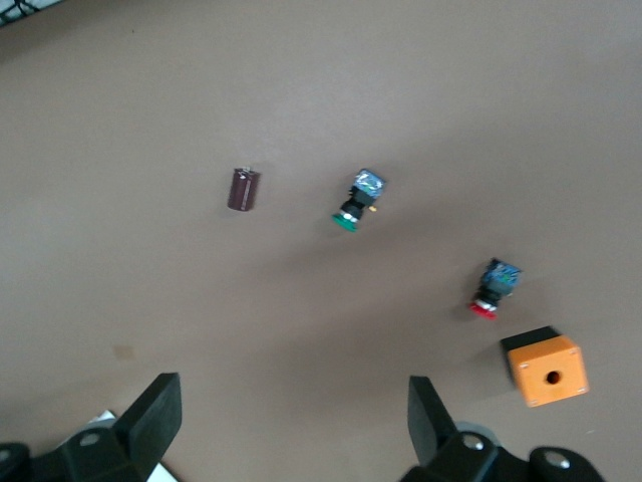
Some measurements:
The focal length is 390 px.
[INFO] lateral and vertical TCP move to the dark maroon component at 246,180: left: 8.4 cm, up: 10.0 cm
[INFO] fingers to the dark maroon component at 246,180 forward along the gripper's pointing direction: 34.4 cm
